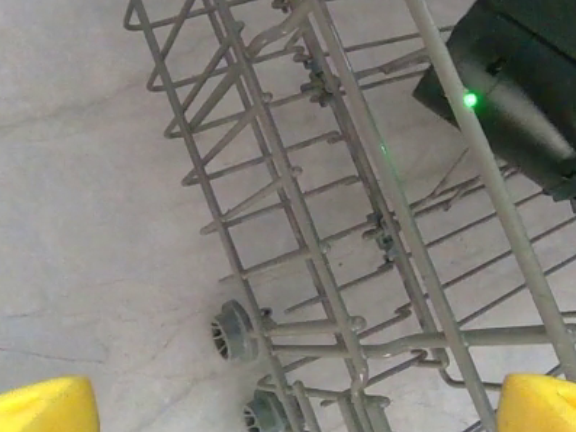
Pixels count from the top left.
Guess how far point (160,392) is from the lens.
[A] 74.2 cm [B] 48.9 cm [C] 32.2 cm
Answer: C
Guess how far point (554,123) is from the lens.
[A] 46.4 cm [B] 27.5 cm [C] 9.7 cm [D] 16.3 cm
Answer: D
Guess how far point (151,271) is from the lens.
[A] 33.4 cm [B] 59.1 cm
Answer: A
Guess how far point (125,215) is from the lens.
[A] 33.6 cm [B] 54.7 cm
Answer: A
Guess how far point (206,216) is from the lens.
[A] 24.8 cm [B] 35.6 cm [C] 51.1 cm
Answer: B
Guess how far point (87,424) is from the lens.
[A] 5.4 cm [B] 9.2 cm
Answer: B
